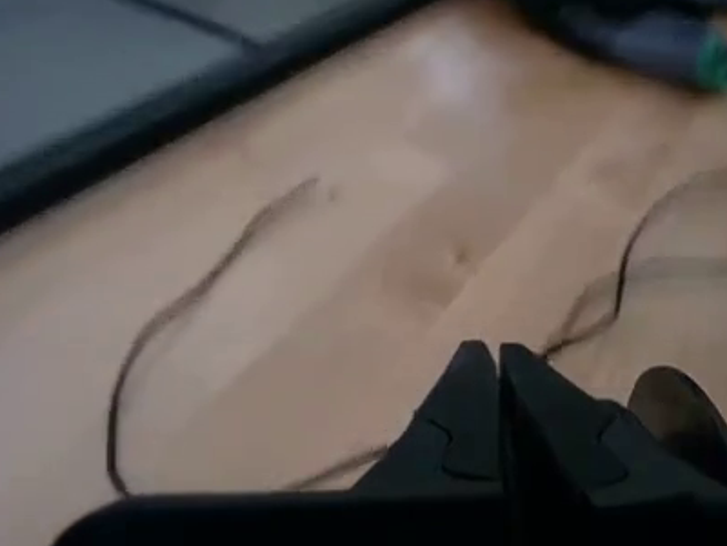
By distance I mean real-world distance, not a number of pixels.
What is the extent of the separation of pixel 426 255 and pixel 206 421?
110 millimetres

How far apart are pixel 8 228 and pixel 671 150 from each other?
1.071 ft

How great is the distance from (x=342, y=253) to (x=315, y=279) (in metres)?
0.018

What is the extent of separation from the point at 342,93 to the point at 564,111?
0.434ft

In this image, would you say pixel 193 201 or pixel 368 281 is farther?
pixel 193 201

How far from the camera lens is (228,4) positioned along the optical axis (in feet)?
7.574

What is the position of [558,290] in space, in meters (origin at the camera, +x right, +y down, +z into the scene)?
(0.082, 0.007, 0.238)

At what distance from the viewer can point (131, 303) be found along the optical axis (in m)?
0.239

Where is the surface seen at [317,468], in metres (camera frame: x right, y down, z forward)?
(-0.014, 0.061, 0.188)

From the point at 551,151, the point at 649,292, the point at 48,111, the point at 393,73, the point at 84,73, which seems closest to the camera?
the point at 649,292

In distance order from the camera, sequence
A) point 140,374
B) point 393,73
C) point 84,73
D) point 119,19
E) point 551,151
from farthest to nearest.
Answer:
point 119,19, point 84,73, point 393,73, point 551,151, point 140,374

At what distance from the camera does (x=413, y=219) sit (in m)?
0.271

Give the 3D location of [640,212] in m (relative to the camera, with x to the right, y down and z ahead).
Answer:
(0.136, -0.030, 0.273)

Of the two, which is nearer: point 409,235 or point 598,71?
point 409,235

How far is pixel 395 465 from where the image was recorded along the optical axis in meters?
0.064

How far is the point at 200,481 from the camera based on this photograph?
187 mm

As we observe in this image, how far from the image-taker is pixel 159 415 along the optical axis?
0.204 metres

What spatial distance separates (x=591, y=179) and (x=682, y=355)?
11.3 cm

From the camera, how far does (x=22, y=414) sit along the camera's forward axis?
0.206m

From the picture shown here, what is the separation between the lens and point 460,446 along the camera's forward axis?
66 mm

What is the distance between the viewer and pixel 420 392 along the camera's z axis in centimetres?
20.6

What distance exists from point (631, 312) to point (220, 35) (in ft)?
7.118

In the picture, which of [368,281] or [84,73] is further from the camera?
[84,73]
